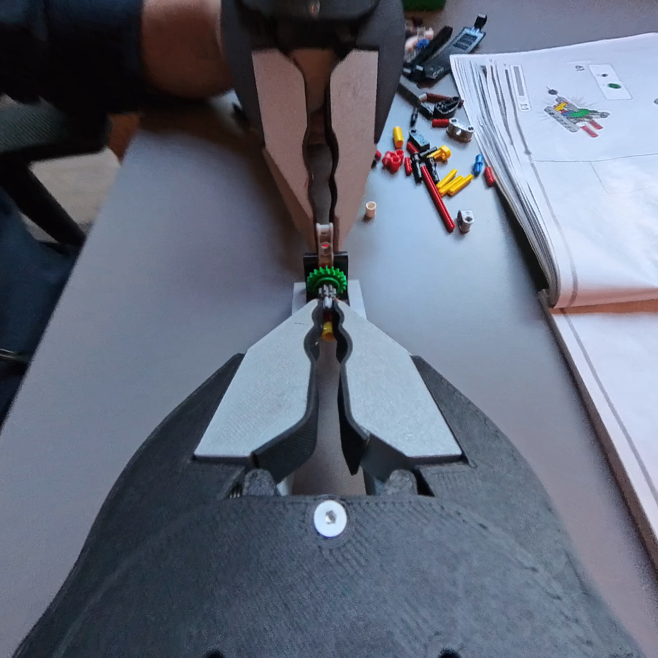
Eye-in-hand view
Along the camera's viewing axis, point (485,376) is 15 cm out.
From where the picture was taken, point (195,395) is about 8 cm away.
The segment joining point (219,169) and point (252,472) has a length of 26 cm.
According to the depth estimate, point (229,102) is 28 cm from the camera.
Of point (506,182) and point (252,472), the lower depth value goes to point (252,472).
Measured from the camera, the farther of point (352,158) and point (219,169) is point (219,169).
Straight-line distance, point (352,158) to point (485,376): 14 cm.
